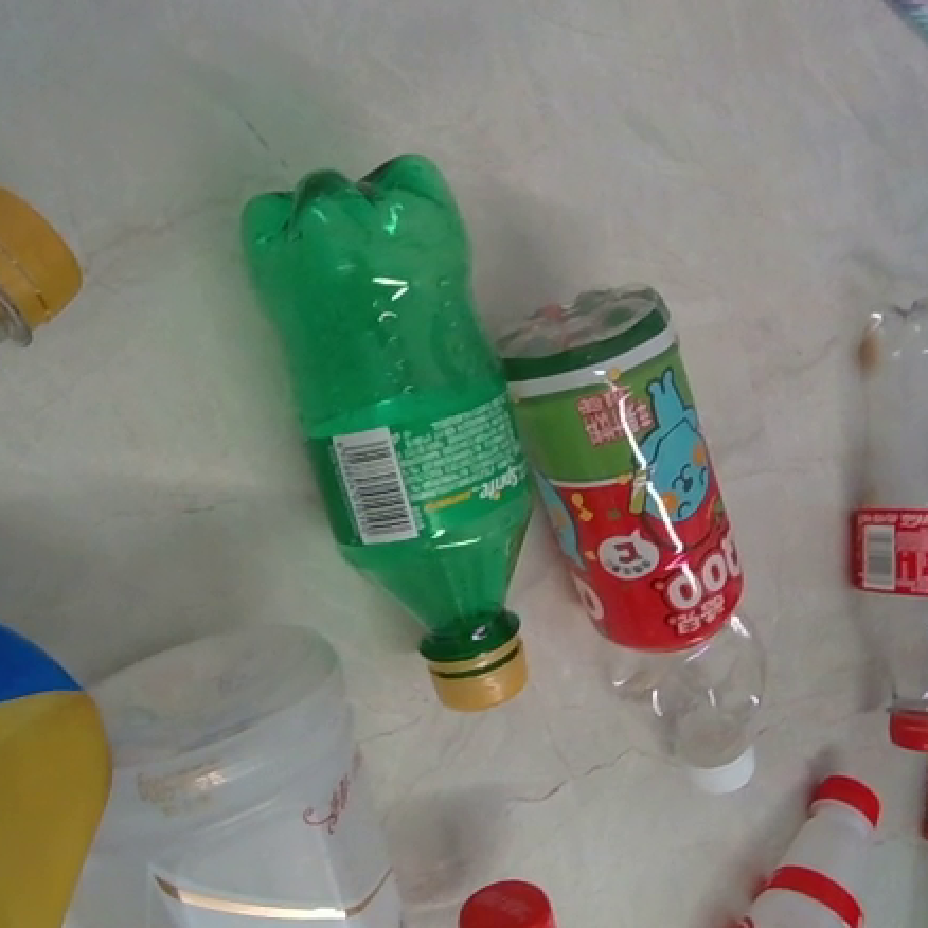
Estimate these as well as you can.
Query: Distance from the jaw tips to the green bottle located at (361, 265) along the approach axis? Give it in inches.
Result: around 5.6 in
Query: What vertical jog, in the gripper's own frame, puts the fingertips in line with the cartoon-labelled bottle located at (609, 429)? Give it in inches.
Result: 1.7 in down
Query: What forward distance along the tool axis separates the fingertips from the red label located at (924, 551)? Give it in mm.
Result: around 293 mm
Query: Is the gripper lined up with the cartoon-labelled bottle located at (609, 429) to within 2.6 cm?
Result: no
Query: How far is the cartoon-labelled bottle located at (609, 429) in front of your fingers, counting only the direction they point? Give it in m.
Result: around 0.165 m
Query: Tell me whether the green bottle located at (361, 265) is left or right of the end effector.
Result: left
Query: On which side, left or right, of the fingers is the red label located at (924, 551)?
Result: right
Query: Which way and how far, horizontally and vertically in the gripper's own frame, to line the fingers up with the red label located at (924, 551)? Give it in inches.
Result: 8.5 in right, 7.1 in down
